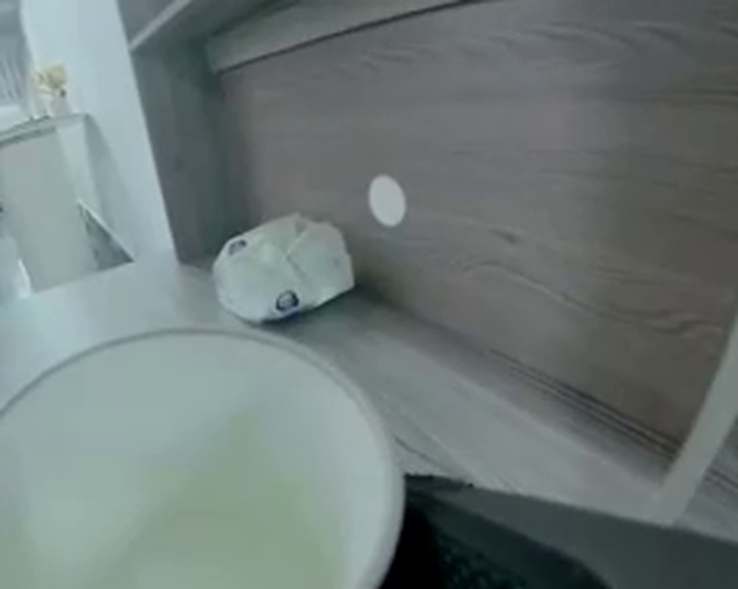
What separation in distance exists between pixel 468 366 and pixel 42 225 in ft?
4.95

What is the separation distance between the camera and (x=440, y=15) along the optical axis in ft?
1.00

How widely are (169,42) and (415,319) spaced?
484 mm

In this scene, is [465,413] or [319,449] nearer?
[319,449]

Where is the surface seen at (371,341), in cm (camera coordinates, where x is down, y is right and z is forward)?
(4.5, 0.3, 42.2)

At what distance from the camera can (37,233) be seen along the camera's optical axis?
1.17 m

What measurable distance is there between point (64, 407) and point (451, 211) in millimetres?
351

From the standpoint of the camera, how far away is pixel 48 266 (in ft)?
4.08

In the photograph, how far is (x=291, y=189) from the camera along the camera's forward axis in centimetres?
54.5

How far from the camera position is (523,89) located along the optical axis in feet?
0.97

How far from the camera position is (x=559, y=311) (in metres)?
0.34

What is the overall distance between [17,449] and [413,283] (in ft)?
1.32

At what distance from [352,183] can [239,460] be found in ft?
1.32

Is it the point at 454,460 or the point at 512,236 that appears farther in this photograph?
the point at 512,236

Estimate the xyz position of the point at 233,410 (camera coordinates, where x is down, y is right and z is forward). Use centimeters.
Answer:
(2.9, -3.1, 9.6)

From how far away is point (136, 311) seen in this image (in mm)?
475

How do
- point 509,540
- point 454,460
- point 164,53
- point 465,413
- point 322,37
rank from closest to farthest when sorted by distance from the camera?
point 509,540 → point 454,460 → point 465,413 → point 322,37 → point 164,53

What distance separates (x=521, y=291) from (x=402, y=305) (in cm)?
14.1

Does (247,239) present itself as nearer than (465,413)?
No

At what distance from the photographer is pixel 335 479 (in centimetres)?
9.0

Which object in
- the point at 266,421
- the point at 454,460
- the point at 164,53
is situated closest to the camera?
the point at 266,421

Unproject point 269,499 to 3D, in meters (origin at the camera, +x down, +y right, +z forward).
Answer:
(0.045, -0.019, 0.086)

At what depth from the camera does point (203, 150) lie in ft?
1.90
